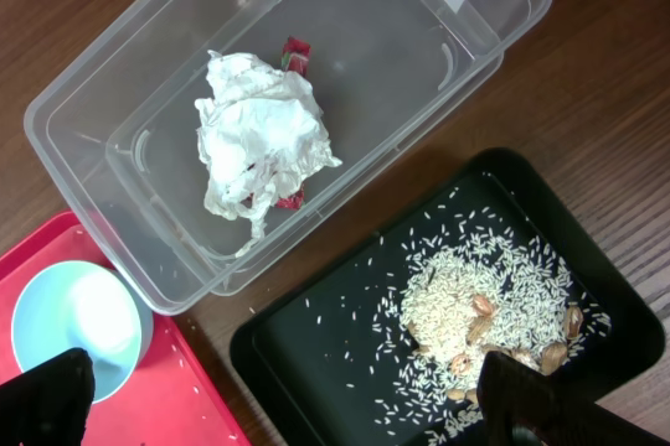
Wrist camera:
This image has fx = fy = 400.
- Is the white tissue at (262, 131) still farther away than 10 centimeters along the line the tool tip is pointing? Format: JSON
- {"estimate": true}
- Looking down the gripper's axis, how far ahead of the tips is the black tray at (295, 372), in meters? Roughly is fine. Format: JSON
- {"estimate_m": 0.19}
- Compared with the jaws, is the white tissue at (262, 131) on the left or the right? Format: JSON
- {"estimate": "left"}
